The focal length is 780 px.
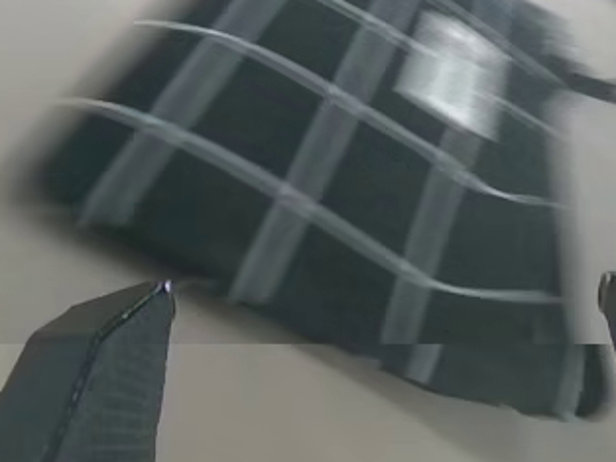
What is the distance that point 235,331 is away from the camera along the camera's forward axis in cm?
18.2

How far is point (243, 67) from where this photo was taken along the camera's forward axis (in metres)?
0.250

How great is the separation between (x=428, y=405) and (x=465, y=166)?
99 mm

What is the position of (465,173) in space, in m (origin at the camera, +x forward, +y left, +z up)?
(0.257, -0.052, 0.019)

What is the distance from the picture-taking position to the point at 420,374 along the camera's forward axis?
7.67 inches

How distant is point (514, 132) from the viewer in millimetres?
289

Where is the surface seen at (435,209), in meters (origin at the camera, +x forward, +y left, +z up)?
(0.238, -0.039, 0.007)

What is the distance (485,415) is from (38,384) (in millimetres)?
147

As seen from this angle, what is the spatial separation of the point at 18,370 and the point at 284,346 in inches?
4.60

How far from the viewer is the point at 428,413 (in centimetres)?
18.8

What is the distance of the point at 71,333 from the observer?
7.7 cm

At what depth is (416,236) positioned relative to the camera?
22.5 centimetres

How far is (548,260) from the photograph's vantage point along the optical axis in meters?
0.243

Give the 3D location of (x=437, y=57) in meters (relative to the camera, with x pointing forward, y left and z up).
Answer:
(0.305, -0.051, 0.068)

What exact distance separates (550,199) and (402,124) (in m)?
0.058

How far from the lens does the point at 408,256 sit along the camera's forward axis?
0.717 feet
